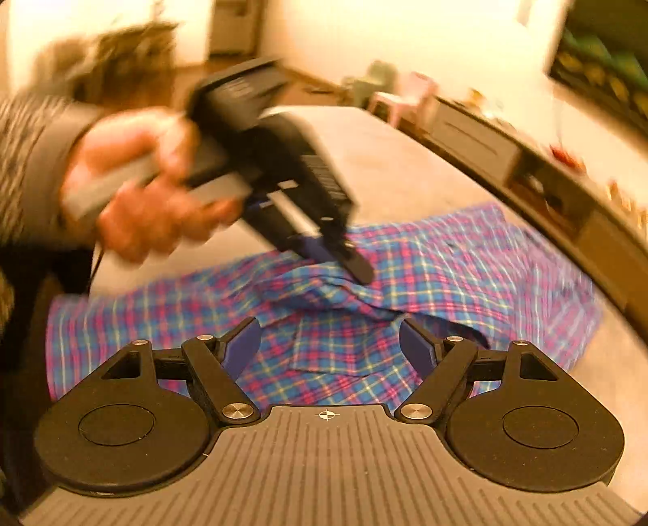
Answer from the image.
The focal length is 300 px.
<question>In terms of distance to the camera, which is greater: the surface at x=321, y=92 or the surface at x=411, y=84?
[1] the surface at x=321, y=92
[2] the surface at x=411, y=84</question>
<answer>[1]</answer>
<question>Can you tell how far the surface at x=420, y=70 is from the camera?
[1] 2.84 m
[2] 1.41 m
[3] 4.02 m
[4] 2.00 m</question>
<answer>[4]</answer>
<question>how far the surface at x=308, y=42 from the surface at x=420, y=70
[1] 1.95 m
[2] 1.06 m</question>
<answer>[1]</answer>
